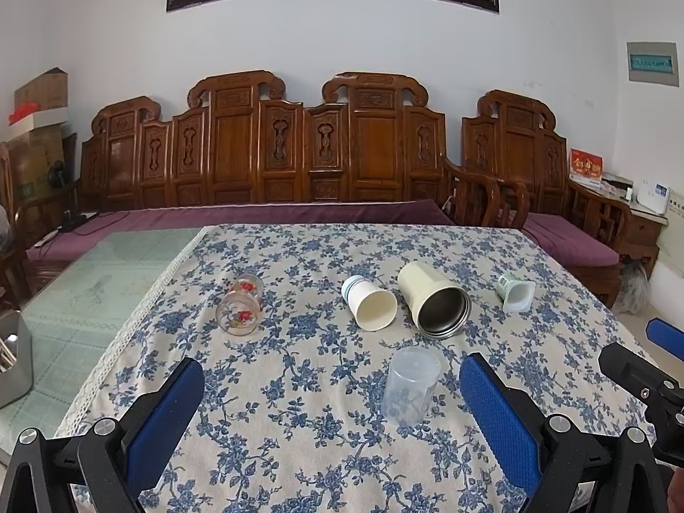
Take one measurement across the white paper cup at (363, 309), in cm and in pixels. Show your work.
Actual span ≈ 6.4 cm
Endpoints: (356, 323), (376, 286)
Span in pixels = √((376 - 356)² + (323 - 286)²) = 42 px
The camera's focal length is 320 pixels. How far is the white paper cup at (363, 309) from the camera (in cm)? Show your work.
Distance = focal length · actual span / span in pixels = 320 · 6.4 / 42 = 48.8 cm
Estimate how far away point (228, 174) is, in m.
1.477
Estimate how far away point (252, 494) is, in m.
0.251
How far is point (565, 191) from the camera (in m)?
1.429
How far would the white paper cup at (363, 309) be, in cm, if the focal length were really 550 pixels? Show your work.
Distance = focal length · actual span / span in pixels = 550 · 6.4 / 42 = 83.8 cm
